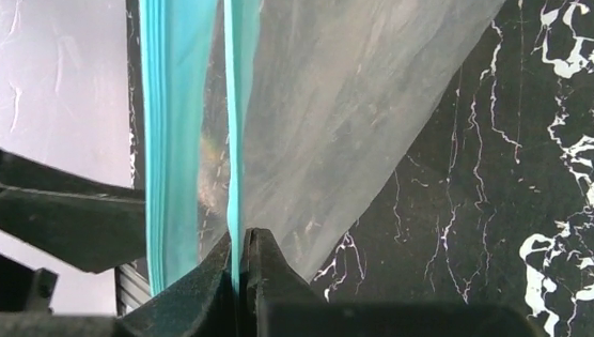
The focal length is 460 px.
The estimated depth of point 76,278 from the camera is 70.7 centimetres.
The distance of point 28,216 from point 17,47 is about 53.9 centimetres.
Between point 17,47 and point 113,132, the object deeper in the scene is point 113,132.
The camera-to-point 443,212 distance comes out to 32.8 centimetres.
